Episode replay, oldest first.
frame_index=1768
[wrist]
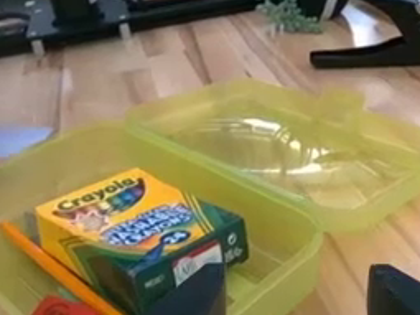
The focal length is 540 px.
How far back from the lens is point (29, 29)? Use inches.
26.5
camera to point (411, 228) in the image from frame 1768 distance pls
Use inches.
11.9
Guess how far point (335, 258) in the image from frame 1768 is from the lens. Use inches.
11.5
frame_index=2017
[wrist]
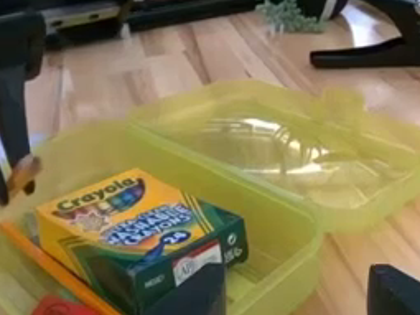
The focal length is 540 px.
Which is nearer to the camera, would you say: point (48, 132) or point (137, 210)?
point (137, 210)
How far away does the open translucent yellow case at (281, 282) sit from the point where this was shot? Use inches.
9.6
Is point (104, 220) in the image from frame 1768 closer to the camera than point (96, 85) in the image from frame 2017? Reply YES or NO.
YES
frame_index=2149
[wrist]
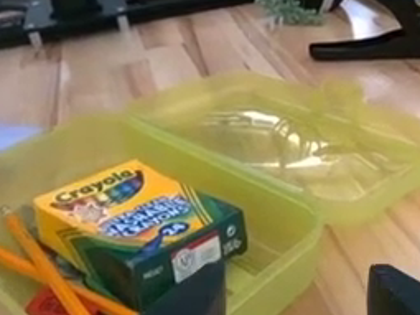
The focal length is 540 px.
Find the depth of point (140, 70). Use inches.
22.0
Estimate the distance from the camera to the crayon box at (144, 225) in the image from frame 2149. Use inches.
11.1
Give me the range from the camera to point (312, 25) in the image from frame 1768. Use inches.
24.0
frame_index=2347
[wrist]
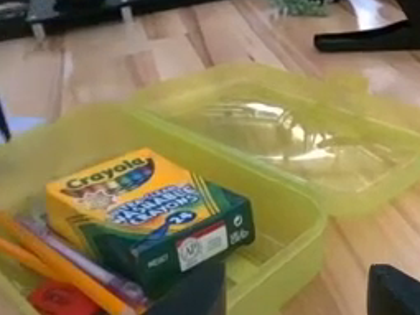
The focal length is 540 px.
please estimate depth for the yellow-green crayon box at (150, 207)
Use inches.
11.3
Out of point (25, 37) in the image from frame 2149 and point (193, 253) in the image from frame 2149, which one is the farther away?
point (25, 37) in the image from frame 2149
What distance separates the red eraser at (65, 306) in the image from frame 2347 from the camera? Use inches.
10.4
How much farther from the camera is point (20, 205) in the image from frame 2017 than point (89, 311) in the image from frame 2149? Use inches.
4.2
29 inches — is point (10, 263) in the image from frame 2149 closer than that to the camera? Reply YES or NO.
YES
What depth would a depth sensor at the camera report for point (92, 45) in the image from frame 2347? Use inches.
24.2
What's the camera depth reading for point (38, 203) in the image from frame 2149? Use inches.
12.1
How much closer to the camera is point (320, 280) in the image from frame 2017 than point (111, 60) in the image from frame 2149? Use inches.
12.5
